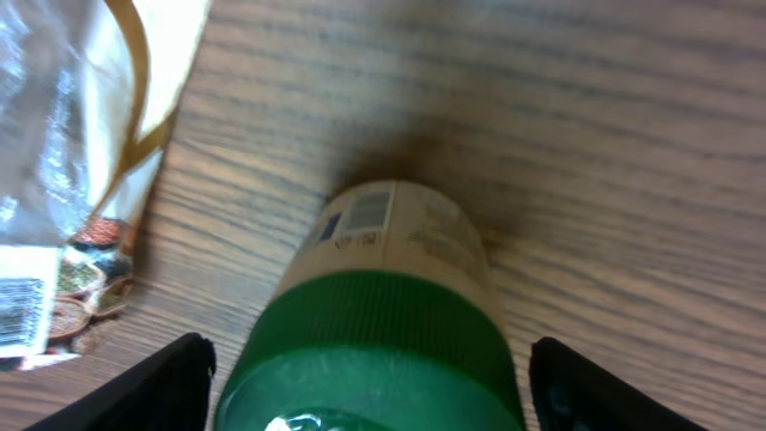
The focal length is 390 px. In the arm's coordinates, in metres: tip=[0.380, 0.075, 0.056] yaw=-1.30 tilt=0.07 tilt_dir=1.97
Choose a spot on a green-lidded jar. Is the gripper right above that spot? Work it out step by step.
Green-lidded jar: pixel (376, 353)
Where the gripper would land: (391, 235)
Gap right in the picture ~ 0.001 m
Gap up in the picture ~ 0.023 m (as if seen from straight overhead; perspective puts the point's pixel below the landing spot)
Picture right, in the arm's axes = (cos(yaw), sin(yaw)) = (cos(-1.30), sin(-1.30)) = (0.267, -0.964)
Picture up, in the arm's axes = (-sin(yaw), cos(yaw)) = (0.964, 0.267)
Move = gap right * picture right + gap up * picture up = 0.001 * (0.267, -0.964) + 0.023 * (0.964, 0.267) = (0.022, 0.005) m
Target = tip + move = (0.380, 0.075) + (0.022, 0.005) = (0.402, 0.080) m
Distance to move = sqrt(0.022**2 + 0.005**2) = 0.023 m
Lined up (within 0.02 m)? 0.023 >= 0.02, so no
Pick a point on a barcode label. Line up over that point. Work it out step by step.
Barcode label: pixel (365, 219)
Where the gripper would land: (391, 235)
Gap right in the picture ~ -0.005 m
Gap up in the picture ~ 0.025 m
Picture right, in the arm's axes = (cos(yaw), sin(yaw)) = (cos(-1.30), sin(-1.30)) = (0.267, -0.964)
Picture up, in the arm's axes = (-sin(yaw), cos(yaw)) = (0.964, 0.267)
Move = gap right * picture right + gap up * picture up = -0.005 * (0.267, -0.964) + 0.025 * (0.964, 0.267) = (0.023, 0.011) m
Target = tip + move = (0.380, 0.075) + (0.023, 0.011) = (0.403, 0.086) m
Distance to move = sqrt(0.023**2 + 0.011**2) = 0.025 m
Lined up before moving (within 0.02 m)? 0.025 >= 0.02, so no
